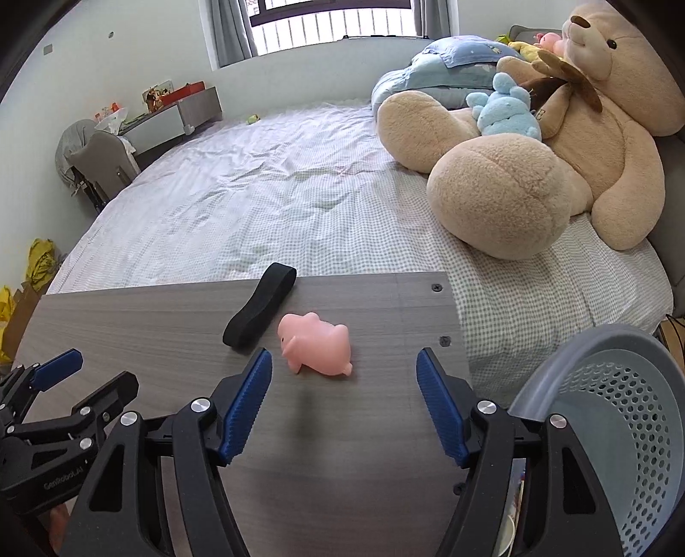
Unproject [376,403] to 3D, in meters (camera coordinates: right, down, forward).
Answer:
(0.019, 0.065, 0.146)

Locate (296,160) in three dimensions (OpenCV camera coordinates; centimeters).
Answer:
(-12.5, -34.8, 62.6)

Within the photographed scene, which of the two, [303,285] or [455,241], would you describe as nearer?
[303,285]

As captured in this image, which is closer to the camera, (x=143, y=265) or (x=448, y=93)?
(x=143, y=265)

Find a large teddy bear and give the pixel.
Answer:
[556, 142]

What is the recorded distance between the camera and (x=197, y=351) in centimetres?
18.0

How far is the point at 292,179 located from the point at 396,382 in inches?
20.91

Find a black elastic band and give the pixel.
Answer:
(259,311)

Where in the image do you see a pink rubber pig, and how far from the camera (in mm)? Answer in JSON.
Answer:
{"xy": [316, 348], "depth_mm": 141}

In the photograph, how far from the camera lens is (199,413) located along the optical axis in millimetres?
67

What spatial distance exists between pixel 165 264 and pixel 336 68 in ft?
4.62

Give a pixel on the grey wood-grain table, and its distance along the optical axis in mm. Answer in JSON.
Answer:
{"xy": [129, 326], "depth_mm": 203}

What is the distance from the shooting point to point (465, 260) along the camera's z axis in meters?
0.34

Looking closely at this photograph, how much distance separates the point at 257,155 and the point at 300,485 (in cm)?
82.5

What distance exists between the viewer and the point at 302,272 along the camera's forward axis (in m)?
0.36

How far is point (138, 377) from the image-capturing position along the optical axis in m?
0.17

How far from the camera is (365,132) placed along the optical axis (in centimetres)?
75.4

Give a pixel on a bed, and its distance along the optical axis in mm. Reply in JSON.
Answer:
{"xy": [278, 193], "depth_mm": 517}

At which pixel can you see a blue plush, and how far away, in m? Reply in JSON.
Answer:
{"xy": [504, 107], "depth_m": 0.385}

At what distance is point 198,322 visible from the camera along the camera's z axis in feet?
0.65

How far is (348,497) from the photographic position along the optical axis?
11.1 centimetres

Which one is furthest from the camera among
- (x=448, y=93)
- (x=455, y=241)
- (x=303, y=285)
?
(x=448, y=93)

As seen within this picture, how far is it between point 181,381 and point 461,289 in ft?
1.06
